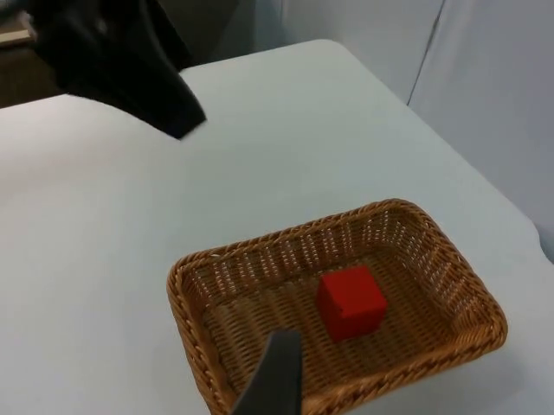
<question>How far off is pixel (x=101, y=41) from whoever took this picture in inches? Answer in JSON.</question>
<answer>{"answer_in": 10}</answer>
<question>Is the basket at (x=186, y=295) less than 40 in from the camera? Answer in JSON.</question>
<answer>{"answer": true}</answer>
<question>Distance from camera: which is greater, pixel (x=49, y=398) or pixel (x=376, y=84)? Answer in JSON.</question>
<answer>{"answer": "pixel (x=376, y=84)"}</answer>
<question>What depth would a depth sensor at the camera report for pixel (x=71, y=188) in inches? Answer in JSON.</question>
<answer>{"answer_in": 25}</answer>
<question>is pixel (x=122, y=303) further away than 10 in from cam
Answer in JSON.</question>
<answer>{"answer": true}</answer>
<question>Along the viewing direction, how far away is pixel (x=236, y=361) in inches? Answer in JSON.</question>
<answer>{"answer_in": 20}</answer>
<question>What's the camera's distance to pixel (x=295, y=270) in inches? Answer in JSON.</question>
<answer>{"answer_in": 23}</answer>
